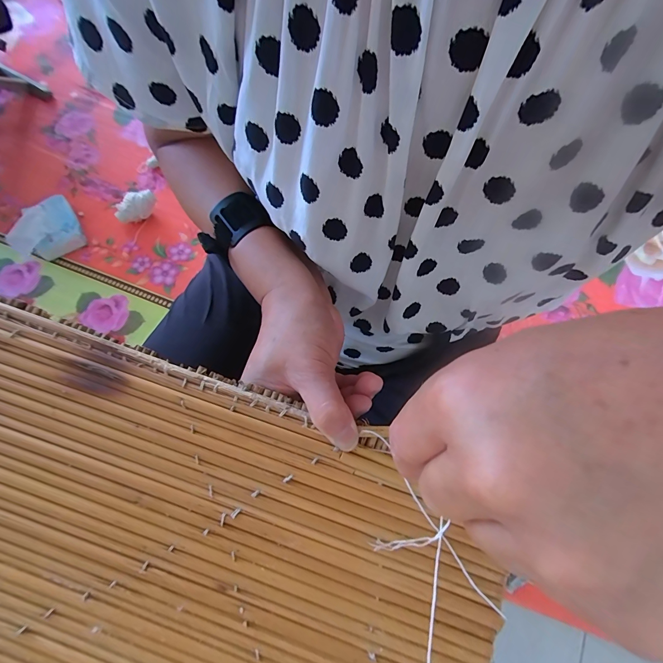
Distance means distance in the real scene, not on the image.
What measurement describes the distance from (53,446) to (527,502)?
0.767ft

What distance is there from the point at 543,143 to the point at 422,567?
0.763ft

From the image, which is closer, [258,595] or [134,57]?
[258,595]

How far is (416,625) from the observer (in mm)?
179

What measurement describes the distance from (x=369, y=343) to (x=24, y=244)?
93.4 centimetres

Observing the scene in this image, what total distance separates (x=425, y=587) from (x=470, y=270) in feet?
0.663

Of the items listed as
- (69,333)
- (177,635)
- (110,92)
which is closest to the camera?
(177,635)

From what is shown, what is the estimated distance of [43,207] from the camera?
0.882m

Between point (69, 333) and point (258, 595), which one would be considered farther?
point (69, 333)

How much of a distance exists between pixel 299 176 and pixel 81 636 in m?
0.276

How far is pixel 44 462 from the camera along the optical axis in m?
0.188

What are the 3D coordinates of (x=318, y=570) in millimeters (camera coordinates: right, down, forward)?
(-7, 131, 184)

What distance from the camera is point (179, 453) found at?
19.4 cm

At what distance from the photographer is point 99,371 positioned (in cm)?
19.9

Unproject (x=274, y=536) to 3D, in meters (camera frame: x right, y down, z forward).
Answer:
(-0.032, 0.114, 0.186)

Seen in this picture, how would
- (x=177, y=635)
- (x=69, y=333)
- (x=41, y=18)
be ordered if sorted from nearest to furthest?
(x=177, y=635) < (x=69, y=333) < (x=41, y=18)

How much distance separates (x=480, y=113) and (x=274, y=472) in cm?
21.2

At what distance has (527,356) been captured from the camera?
3.76 inches

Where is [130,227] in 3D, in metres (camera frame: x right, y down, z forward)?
(-0.547, -0.282, 0.913)

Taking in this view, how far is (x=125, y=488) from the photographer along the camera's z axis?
18.7 cm

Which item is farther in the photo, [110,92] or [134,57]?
[110,92]

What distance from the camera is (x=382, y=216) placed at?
21.3cm

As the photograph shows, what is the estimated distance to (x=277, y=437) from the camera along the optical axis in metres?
0.198
